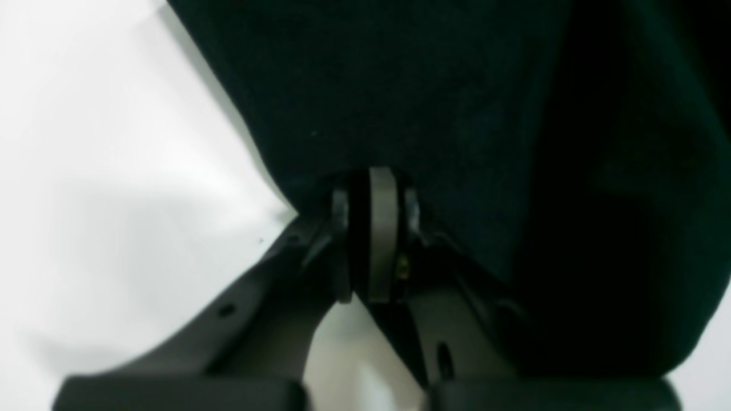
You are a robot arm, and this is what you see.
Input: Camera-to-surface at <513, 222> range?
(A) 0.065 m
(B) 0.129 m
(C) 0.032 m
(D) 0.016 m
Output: B
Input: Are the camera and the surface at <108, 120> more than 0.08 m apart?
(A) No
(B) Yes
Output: B
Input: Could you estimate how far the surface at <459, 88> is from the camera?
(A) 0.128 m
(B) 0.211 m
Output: A
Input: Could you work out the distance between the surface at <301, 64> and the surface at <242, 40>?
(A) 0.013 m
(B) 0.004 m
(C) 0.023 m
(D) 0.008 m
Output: C
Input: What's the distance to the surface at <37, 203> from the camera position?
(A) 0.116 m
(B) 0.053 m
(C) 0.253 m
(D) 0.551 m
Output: A
